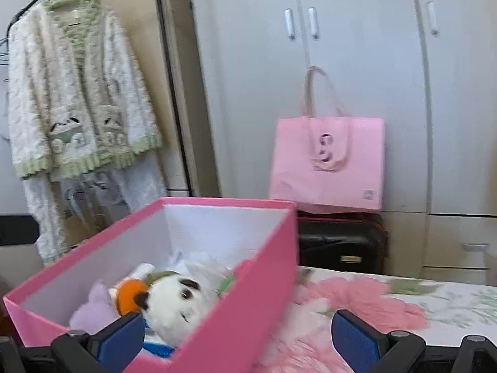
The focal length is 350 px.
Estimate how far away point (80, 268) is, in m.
0.37
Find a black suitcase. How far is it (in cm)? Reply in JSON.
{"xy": [352, 240], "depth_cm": 87.9}
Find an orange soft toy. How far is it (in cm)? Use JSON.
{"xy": [124, 293], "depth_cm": 37.0}
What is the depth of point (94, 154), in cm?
108.2
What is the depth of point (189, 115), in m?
1.28
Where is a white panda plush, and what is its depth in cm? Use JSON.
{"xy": [176, 303], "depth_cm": 30.6}
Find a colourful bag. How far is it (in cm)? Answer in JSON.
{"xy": [329, 162], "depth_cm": 91.8}
